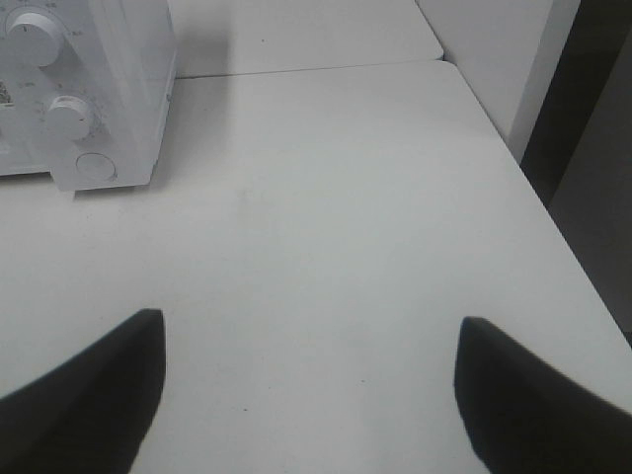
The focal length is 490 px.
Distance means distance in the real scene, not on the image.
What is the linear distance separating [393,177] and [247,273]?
19.6 cm

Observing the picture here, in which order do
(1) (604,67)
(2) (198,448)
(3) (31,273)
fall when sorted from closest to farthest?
(2) (198,448), (3) (31,273), (1) (604,67)

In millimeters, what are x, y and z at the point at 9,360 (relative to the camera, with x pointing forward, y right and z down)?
(400, -246, 114)

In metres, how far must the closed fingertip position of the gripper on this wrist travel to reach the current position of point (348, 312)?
0.305

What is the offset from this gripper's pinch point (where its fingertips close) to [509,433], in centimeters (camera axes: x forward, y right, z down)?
(-1.8, 3.9, 1.3)

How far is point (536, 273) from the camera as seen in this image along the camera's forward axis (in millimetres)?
444

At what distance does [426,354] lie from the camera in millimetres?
391

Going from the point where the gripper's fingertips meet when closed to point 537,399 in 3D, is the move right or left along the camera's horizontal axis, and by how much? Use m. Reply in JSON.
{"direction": "right", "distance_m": 0.041}

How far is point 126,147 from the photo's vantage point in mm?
487

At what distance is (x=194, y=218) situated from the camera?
504mm

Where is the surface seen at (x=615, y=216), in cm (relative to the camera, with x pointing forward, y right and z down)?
(106.4, 63.9, -0.6)

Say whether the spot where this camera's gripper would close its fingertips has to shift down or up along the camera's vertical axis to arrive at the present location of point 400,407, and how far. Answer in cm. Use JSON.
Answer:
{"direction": "down", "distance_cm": 10.6}

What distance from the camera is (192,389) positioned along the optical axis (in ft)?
1.238

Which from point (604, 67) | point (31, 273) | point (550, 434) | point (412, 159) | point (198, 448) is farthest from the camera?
point (604, 67)

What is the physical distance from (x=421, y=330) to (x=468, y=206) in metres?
0.159

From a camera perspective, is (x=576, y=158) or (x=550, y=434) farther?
(x=576, y=158)

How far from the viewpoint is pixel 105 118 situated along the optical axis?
18.07 inches

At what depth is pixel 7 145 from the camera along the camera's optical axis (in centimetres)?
46.9

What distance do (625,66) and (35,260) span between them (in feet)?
3.539

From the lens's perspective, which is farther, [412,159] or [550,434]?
[412,159]

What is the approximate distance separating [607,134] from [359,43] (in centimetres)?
64.6

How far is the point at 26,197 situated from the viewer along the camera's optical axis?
21.02 inches

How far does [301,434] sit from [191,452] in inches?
3.04

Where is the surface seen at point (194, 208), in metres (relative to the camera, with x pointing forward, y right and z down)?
(0.514, -0.127, -0.011)

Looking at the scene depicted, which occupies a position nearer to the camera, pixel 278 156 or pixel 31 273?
pixel 31 273

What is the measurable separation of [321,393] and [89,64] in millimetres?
330

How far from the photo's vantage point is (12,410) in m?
0.073
